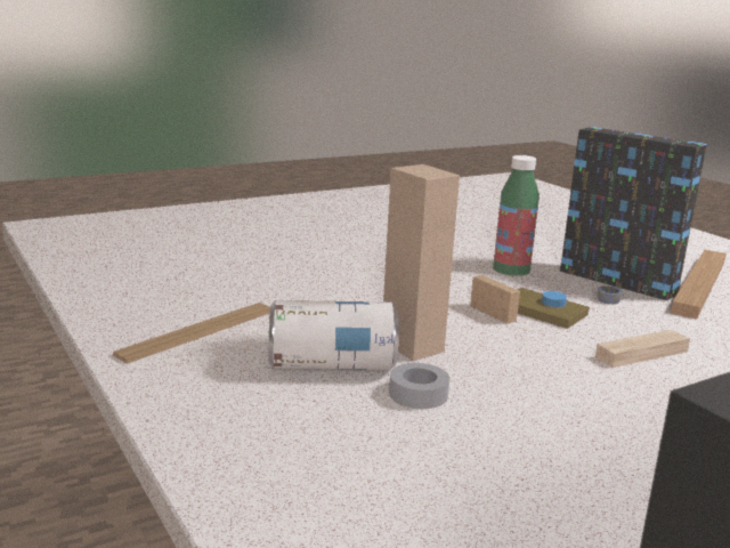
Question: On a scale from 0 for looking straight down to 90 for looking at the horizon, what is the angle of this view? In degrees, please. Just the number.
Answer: 70

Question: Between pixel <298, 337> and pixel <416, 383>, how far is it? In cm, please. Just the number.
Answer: 12

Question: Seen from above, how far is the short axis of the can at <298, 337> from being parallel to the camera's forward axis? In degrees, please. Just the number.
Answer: 3

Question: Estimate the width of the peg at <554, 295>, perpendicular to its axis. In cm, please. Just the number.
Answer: 3

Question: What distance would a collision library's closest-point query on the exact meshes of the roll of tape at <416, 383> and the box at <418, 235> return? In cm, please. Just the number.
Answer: 4

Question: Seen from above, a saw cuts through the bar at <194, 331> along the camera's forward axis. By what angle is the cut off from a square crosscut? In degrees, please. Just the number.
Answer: 49

